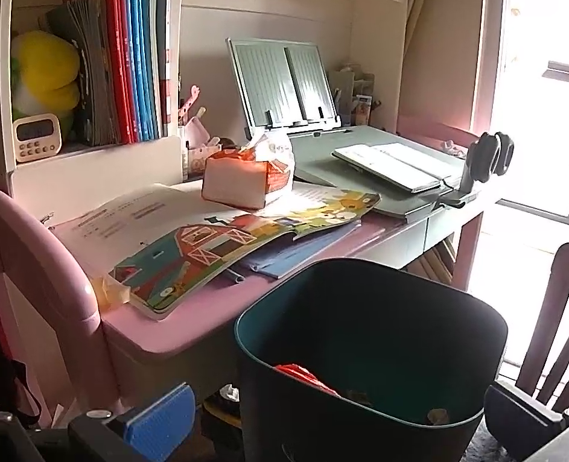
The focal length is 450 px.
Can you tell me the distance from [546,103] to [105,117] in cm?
262.7

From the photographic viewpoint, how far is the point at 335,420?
299mm

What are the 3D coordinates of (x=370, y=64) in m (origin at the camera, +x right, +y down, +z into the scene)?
(0.246, -0.508, 1.291)

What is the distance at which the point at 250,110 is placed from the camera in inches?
35.31

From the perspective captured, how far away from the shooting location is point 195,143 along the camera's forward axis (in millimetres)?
849

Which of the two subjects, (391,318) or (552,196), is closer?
(391,318)

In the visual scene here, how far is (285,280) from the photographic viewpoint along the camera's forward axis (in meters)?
0.442

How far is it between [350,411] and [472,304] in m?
0.213

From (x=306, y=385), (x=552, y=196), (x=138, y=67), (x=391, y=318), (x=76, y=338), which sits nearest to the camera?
(x=306, y=385)

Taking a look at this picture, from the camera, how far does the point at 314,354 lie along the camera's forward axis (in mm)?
518

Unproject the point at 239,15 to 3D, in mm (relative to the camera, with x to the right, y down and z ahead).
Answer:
(-117, -505, 973)

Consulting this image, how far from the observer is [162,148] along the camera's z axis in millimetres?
707

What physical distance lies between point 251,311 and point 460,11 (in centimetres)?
119.1

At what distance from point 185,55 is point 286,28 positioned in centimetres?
33.0

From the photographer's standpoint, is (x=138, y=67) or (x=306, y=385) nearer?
(x=306, y=385)

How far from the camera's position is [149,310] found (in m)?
0.388

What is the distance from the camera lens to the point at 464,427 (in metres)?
0.272

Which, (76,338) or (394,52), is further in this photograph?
(394,52)

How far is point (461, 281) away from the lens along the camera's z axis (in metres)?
1.317

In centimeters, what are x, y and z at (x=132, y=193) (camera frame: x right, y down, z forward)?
(-21.7, -5.5, 61.9)

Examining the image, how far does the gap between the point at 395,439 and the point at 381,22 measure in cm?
124.7

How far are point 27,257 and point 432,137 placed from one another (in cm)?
114.5

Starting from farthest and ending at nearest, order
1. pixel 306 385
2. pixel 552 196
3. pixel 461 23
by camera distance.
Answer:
1. pixel 552 196
2. pixel 461 23
3. pixel 306 385
